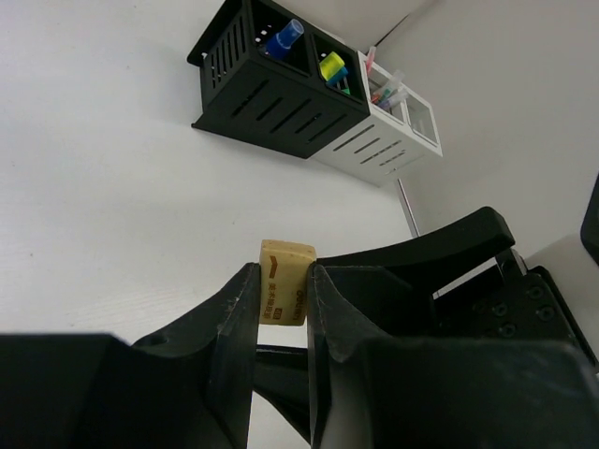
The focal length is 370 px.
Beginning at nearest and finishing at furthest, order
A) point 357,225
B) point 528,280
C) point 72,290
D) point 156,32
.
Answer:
point 528,280 → point 72,290 → point 156,32 → point 357,225

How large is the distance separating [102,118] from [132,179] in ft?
0.228

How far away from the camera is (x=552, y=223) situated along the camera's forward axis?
62.9cm

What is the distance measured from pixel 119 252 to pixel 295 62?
0.287 m

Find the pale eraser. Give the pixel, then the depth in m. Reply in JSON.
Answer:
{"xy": [285, 297], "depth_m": 0.144}

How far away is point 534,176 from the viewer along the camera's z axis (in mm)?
642

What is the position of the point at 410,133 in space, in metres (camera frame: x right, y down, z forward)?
(0.168, -0.142, 0.534)

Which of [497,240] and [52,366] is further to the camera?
[497,240]

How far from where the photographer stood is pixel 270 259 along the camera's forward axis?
0.450ft

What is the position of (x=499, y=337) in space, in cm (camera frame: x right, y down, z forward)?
(8.0, 4.2, 14.2)

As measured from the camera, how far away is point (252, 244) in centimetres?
44.0

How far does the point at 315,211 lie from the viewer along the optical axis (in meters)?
0.535

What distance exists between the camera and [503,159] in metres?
0.676

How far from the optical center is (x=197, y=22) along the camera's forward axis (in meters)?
0.507

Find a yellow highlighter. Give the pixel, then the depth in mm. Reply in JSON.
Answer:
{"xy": [330, 65], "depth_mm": 472}

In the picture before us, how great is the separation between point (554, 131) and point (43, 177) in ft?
2.419

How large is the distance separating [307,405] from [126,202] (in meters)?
0.287

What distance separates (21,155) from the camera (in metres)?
0.310

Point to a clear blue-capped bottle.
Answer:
(284, 37)

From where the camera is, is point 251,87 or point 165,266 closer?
point 165,266
